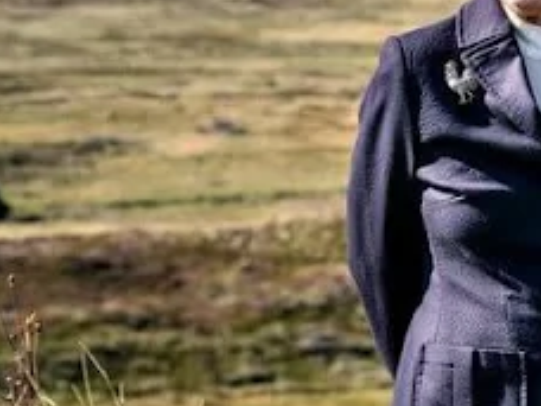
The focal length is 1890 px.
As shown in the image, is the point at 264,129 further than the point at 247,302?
Yes

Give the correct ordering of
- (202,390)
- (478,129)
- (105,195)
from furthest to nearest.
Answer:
1. (105,195)
2. (202,390)
3. (478,129)

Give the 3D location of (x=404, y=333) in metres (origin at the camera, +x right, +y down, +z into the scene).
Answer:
(0.24, 0.24, 3.39)

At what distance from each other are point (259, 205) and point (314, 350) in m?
13.8

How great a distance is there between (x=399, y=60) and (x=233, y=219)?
4346 centimetres

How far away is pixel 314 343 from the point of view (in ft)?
121

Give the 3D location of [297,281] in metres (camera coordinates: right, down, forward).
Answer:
(0.59, 1.69, 40.75)

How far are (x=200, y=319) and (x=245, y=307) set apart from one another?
114 centimetres

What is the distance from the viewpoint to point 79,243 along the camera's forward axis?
42.4 m

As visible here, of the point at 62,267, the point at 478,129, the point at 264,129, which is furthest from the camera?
the point at 264,129

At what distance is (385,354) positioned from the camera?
345 cm

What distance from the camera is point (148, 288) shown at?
40.6m

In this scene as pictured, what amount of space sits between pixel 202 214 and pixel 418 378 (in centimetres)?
4553

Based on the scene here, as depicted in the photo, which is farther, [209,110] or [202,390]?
[209,110]

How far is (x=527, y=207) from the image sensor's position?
3.15m

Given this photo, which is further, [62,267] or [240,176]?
[240,176]

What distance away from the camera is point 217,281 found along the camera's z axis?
40.9 metres

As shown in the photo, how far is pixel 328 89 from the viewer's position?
74.0 m

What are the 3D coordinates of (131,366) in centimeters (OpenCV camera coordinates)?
(-264, 313, 3641)

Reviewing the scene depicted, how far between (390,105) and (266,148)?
5676 centimetres

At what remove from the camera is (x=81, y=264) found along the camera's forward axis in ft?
135

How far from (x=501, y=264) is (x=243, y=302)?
120ft

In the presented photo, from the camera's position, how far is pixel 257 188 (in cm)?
5277
